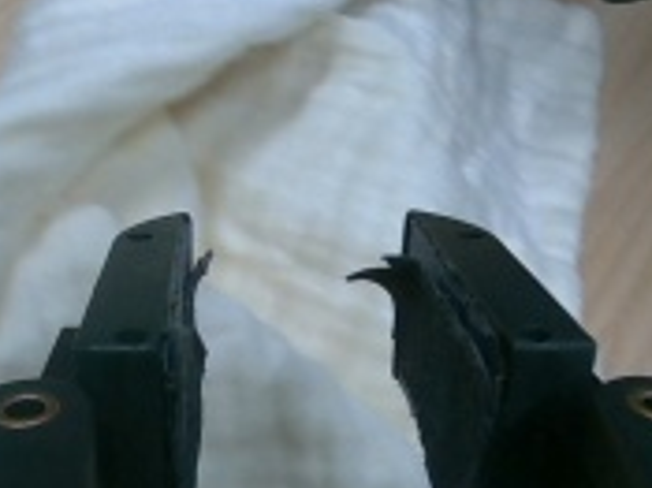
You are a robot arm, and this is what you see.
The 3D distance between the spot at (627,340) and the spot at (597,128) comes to 69 millimetres.
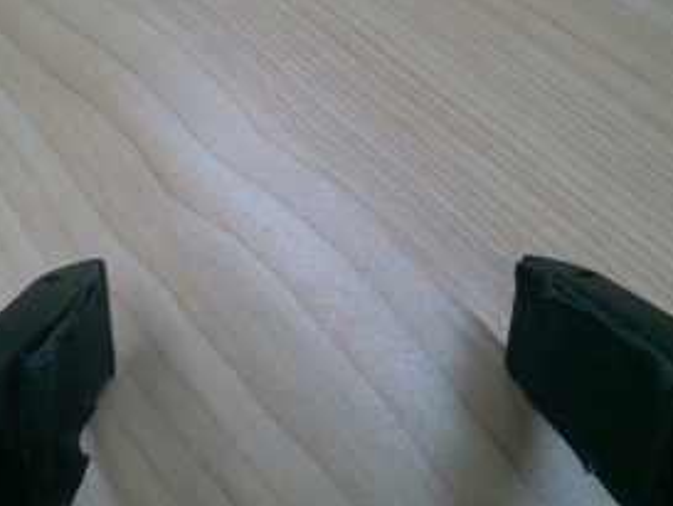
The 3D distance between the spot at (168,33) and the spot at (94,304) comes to 94 millimetres.
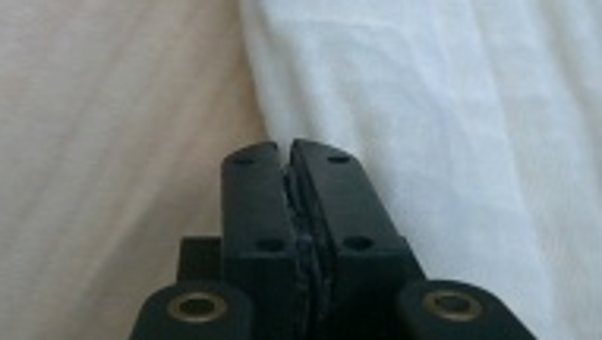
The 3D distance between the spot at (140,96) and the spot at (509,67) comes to 62 millimetres.
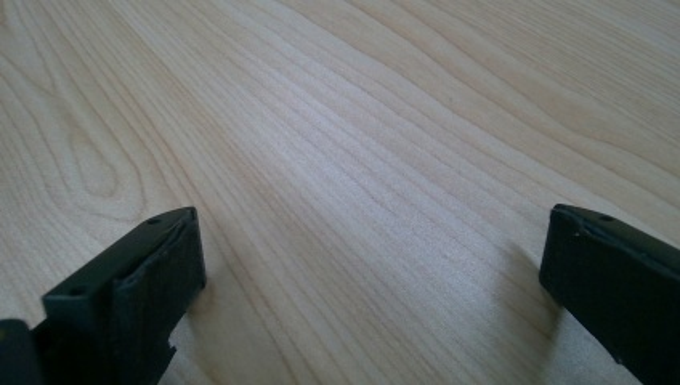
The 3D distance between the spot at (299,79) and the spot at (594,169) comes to 105 millimetres.
